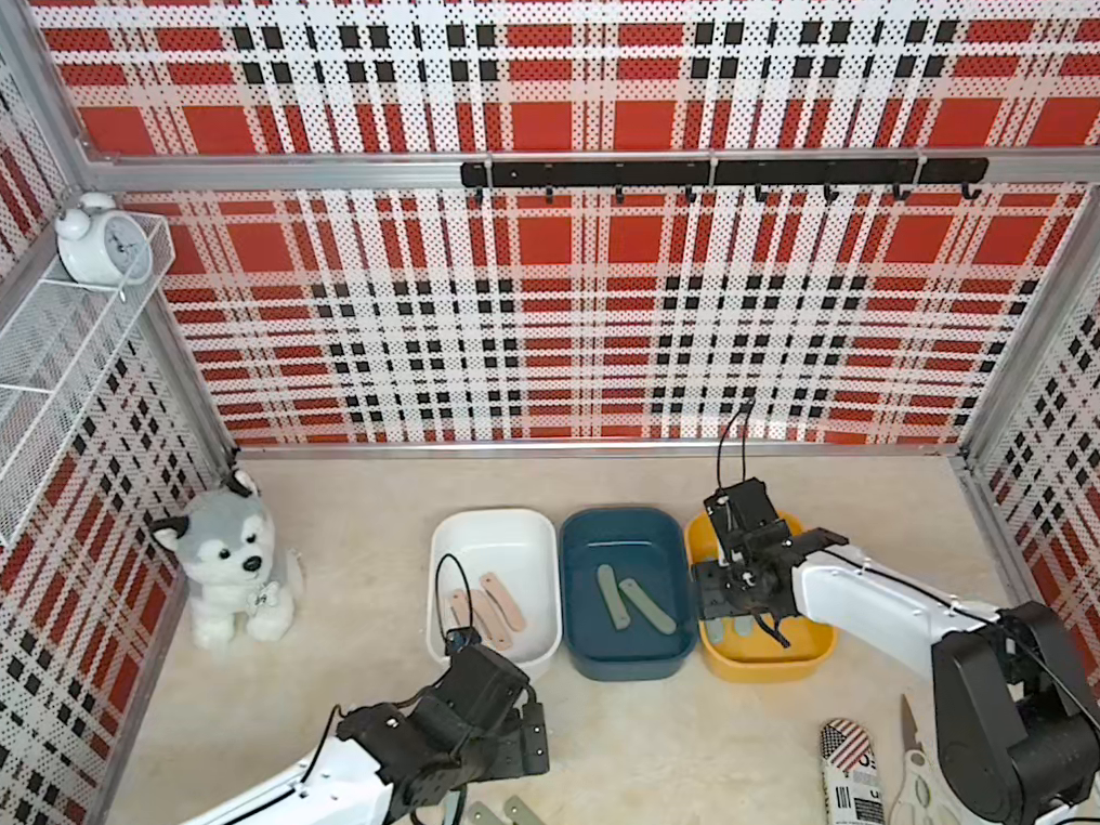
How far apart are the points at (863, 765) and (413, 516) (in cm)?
68.2
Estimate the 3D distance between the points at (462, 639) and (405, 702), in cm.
12.7
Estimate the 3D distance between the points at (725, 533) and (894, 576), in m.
0.203
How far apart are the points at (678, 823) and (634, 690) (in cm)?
17.7
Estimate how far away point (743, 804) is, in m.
0.891
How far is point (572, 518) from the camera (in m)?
1.062
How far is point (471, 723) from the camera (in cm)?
64.2
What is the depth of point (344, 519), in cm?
117.1
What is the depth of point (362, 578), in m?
1.093
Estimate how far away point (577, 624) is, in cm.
102.4
